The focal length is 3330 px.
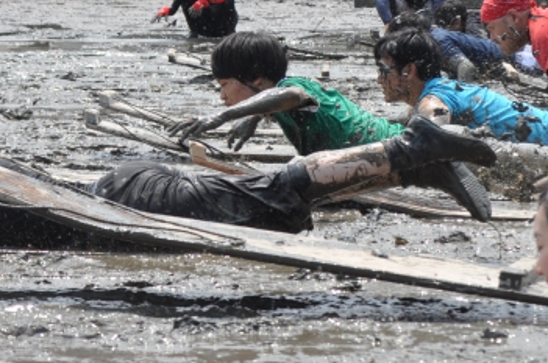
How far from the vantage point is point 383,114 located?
2156cm

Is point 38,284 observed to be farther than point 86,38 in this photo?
No

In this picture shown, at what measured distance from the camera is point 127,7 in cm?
3827

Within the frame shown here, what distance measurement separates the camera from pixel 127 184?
1405 cm

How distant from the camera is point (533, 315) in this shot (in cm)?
1162

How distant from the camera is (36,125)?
68.9ft

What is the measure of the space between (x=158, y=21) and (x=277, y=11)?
160 centimetres

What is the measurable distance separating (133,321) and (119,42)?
19.5 m

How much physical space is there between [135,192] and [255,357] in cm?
332

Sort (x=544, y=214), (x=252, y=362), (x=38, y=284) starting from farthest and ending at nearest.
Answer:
(x=38, y=284) → (x=252, y=362) → (x=544, y=214)

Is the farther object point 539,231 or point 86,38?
point 86,38

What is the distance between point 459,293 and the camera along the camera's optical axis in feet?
38.9

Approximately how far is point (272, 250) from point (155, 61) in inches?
620

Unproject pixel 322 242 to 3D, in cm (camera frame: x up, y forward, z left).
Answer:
(-23, 1274, -18)

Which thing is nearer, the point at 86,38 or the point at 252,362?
the point at 252,362

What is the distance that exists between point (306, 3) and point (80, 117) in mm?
16572

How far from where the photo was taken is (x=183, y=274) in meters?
13.0

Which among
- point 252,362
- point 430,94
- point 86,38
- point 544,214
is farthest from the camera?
point 86,38

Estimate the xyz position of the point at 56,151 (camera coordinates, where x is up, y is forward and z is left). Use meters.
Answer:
(0.17, 18.98, 1.24)

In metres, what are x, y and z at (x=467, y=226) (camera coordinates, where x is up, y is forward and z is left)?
(-0.20, 14.96, -0.87)

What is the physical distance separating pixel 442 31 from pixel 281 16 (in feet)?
45.1

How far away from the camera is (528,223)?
14.9m

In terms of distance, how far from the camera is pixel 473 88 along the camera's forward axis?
16504mm
